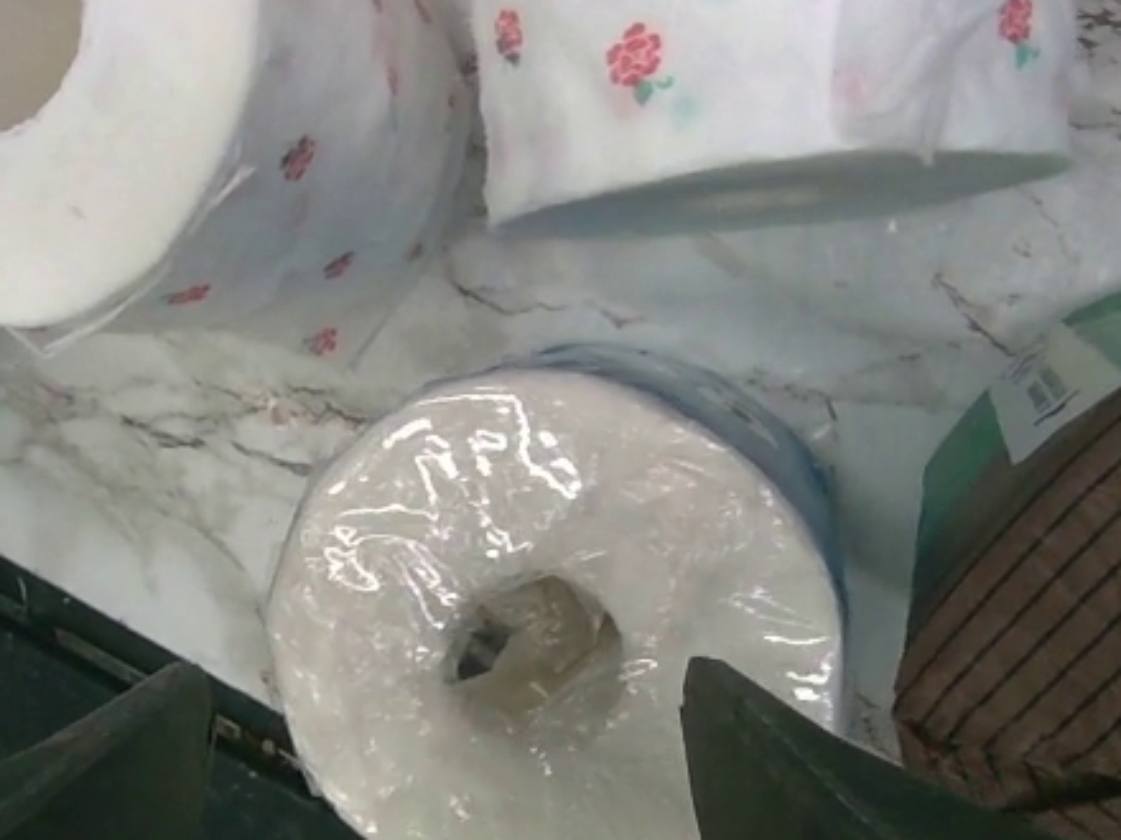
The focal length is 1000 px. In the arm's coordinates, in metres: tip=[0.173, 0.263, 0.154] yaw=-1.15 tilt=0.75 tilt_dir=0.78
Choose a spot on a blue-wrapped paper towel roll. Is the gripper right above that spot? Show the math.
Blue-wrapped paper towel roll: pixel (574, 520)
Spot straight below the gripper: (516, 623)
Offset right in the image: about 0.012 m
Offset up in the image: about 0.021 m
Image right, in the arm's axes = (cos(yaw), sin(yaw)) = (cos(-1.15), sin(-1.15)) = (0.408, -0.913)
Image up, in the arm's axes = (-sin(yaw), cos(yaw)) = (0.913, 0.408)
Move = offset right * image right + offset up * image up = 0.012 * (0.408, -0.913) + 0.021 * (0.913, 0.408) = (0.024, -0.002) m
New position = tip + move = (0.173, 0.263) + (0.024, -0.002) = (0.197, 0.261) m
Distance to move = sqrt(0.024^2 + (-0.002)^2) = 0.024 m
Lined up (within 0.02 m)? 0.024 >= 0.02, so no
